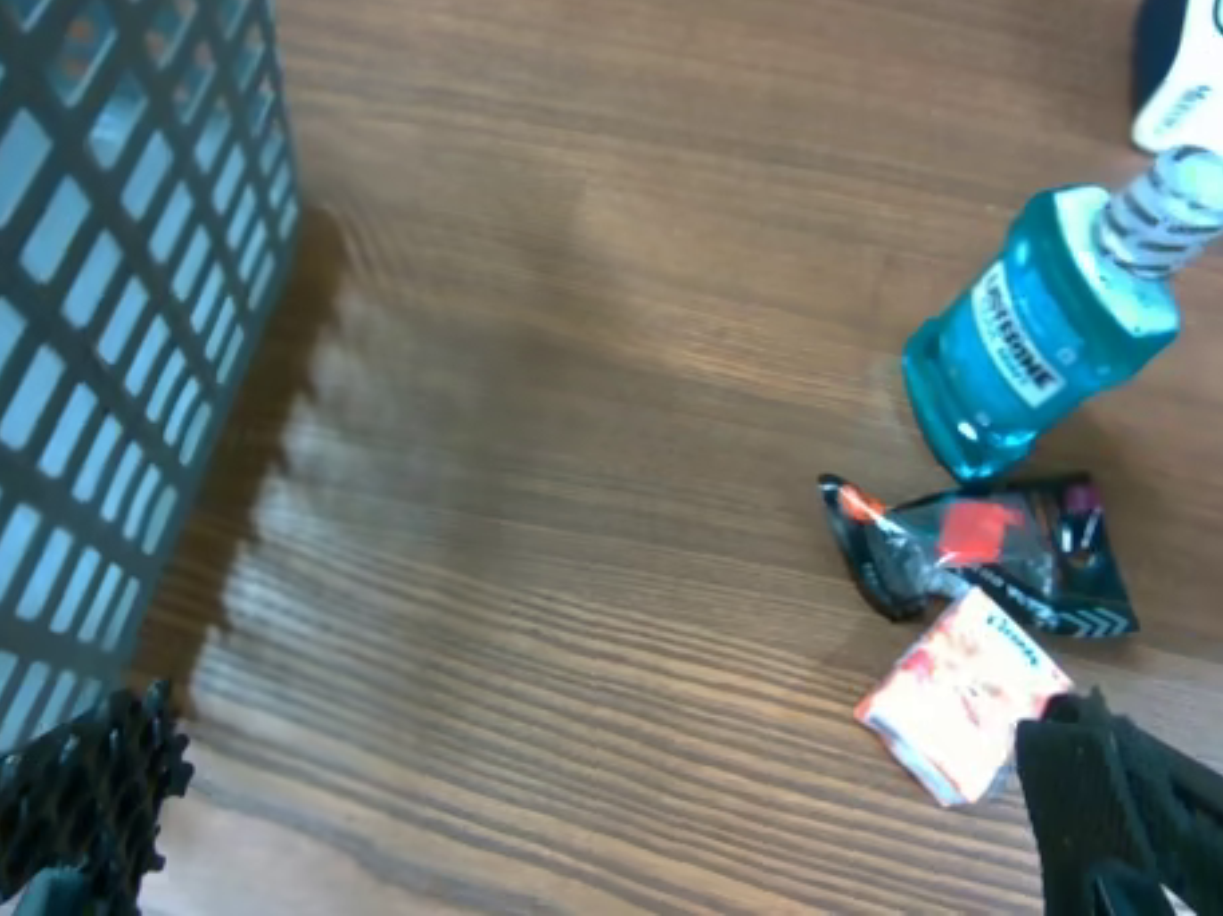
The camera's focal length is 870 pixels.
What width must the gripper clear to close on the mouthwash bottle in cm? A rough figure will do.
~7 cm.

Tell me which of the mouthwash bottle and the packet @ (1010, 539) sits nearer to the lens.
The mouthwash bottle.

